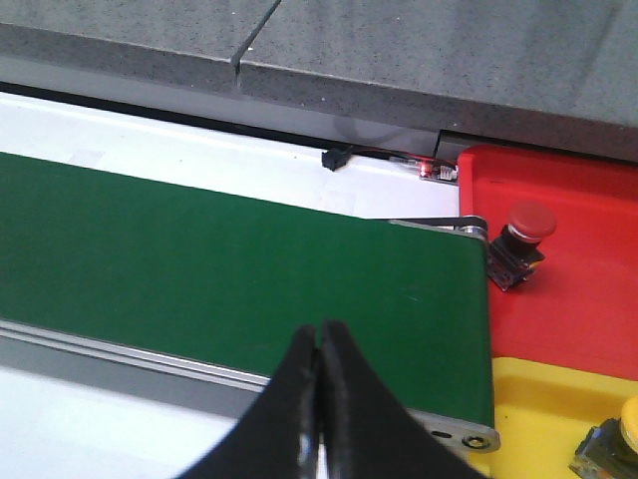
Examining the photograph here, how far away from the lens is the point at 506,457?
339mm

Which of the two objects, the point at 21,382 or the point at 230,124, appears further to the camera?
the point at 230,124

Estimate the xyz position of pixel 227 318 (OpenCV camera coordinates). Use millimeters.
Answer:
(-58, 59, 322)

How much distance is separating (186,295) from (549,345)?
0.950ft

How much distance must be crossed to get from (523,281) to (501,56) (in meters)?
0.259

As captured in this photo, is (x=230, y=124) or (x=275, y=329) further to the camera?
(x=230, y=124)

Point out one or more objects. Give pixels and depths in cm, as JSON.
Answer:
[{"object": "belt", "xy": [229, 269], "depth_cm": 35.0}, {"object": "red tray", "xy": [569, 310], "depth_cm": 42.6}, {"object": "red button", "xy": [526, 231], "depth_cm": 38.7}, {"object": "yellow tray", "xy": [542, 418], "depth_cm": 35.8}, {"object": "yellow button", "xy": [626, 430], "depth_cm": 28.3}]

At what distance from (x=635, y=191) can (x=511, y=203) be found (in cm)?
12.7

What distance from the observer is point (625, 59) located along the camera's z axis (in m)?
0.558

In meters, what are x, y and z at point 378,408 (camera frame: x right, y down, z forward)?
(0.010, 0.028, 0.077)

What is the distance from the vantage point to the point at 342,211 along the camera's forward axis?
498mm

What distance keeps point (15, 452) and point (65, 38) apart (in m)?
0.409

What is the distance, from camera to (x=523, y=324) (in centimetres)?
41.4

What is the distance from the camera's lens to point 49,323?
312mm

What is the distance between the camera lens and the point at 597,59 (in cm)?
55.4

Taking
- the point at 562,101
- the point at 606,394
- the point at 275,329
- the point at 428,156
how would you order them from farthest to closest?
the point at 428,156 → the point at 562,101 → the point at 606,394 → the point at 275,329

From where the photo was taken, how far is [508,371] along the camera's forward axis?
351 millimetres

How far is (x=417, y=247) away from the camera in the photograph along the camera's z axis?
375 mm
